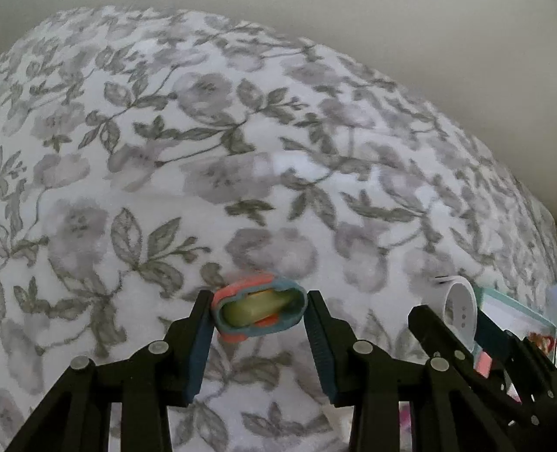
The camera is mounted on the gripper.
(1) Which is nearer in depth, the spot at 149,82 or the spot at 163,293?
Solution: the spot at 163,293
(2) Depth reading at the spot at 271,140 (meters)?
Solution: 0.237 metres
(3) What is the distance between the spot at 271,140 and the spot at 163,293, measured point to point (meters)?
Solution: 0.161 metres
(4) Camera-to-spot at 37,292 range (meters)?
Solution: 0.139 metres
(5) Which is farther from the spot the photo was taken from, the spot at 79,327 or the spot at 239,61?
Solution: the spot at 239,61
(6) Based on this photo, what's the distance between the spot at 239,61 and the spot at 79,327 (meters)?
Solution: 0.321 metres
